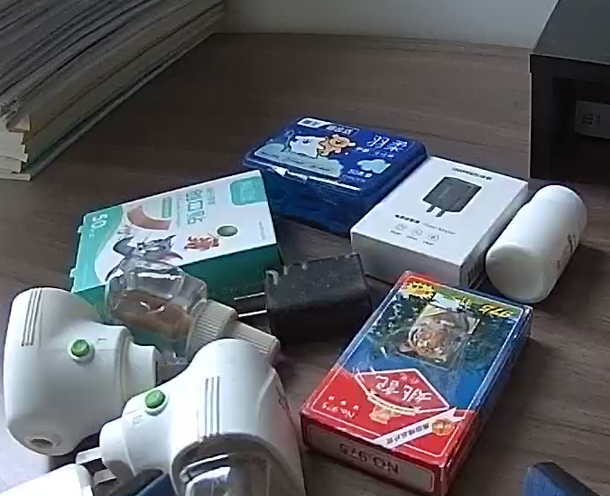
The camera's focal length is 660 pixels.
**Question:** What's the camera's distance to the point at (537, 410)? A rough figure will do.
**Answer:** 24 centimeters.

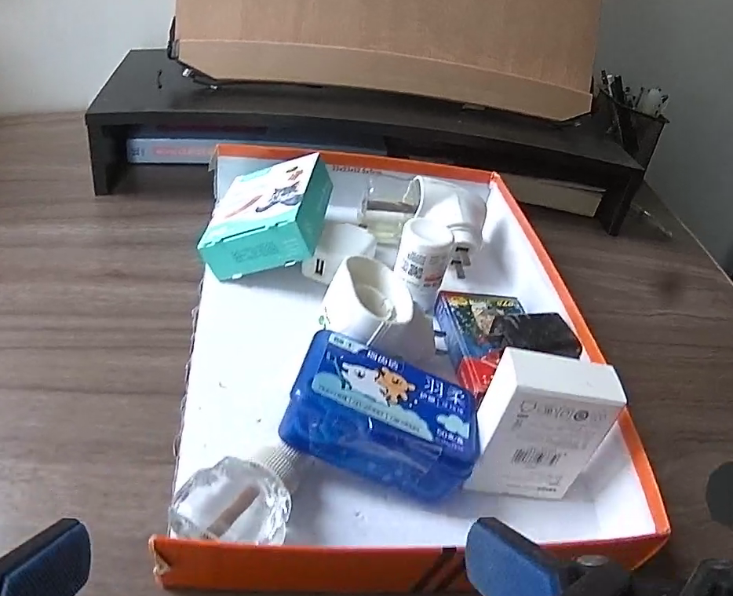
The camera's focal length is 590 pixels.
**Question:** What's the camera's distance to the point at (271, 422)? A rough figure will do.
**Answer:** 29 centimeters.

